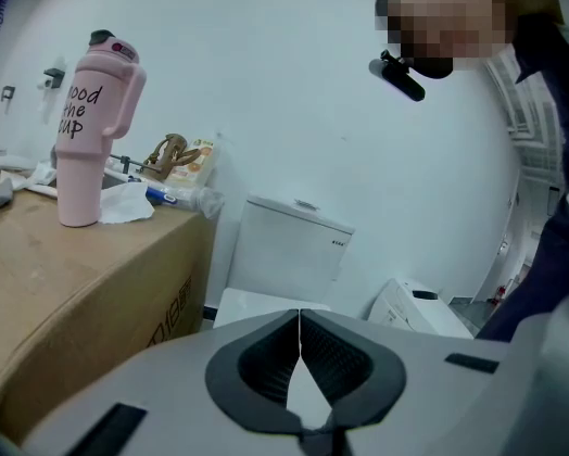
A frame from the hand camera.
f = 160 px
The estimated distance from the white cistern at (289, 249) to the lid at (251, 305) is 0.20 m.
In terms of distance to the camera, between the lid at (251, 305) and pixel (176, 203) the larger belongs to the lid at (251, 305).
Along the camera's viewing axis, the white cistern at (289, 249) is 0.49 m out.
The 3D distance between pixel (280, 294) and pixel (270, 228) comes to 0.24 m.
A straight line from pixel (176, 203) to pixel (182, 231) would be 0.10 m long.
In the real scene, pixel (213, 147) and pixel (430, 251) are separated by 1.32 m, point to point.
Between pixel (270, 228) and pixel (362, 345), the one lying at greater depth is pixel (270, 228).
